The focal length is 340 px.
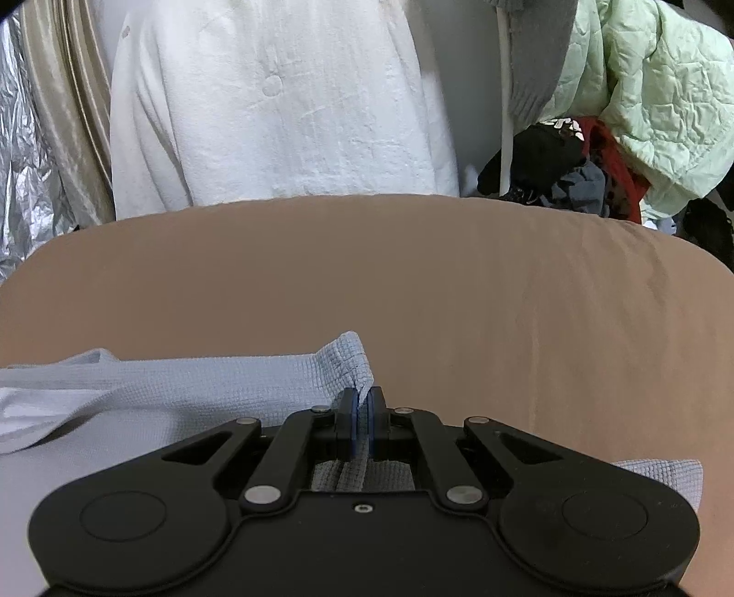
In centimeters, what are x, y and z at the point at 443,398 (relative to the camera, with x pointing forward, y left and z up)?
(17.3, -4.1, -4.1)

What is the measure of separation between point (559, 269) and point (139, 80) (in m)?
0.83

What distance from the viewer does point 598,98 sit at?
487 mm

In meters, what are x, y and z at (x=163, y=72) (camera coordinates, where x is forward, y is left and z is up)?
(0.442, 0.398, 0.485)

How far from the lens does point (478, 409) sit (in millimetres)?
166

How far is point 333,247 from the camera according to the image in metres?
0.29

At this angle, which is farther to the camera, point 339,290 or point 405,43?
point 405,43

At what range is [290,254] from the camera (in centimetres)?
29.6

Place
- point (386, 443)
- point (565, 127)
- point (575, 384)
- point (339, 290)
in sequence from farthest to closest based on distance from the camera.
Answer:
point (565, 127)
point (339, 290)
point (575, 384)
point (386, 443)

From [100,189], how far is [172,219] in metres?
0.87

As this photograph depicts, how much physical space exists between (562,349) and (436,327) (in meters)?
0.08

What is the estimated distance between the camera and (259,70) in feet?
1.52

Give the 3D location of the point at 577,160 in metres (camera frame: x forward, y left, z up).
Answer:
(0.557, -0.446, 0.339)

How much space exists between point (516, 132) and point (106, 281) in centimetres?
79.9

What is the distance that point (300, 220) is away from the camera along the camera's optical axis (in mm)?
345

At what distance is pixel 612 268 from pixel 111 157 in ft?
3.40

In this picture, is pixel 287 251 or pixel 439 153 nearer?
pixel 287 251

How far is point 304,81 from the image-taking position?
0.48 meters

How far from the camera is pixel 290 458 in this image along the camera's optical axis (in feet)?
0.23

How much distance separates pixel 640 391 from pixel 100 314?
46.1 cm

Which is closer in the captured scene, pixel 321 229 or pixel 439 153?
pixel 321 229

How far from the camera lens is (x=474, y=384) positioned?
0.584 ft

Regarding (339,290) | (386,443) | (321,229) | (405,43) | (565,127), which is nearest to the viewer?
(386,443)
